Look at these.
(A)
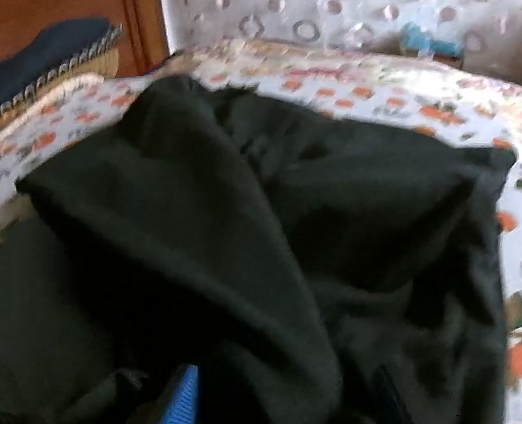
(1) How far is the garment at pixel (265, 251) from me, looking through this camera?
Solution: ~14.6 cm
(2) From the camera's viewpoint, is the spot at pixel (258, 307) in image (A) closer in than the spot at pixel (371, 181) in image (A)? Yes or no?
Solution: yes
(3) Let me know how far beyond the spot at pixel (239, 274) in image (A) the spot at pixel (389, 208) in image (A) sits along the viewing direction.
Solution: ~3.4 cm
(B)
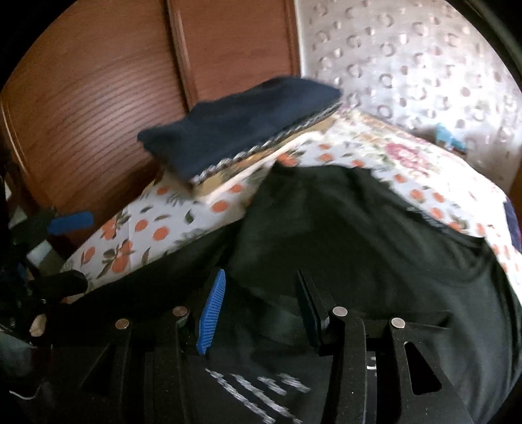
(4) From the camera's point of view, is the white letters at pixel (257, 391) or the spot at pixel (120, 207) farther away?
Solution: the spot at pixel (120, 207)
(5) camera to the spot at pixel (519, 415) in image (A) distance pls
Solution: ~10.7 cm
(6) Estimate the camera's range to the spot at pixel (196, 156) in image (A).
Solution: ~19.7 cm
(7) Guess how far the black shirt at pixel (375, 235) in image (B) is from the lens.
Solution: ~17.1 cm
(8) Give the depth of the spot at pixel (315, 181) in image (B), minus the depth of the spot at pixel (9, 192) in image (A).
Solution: -6.7 cm
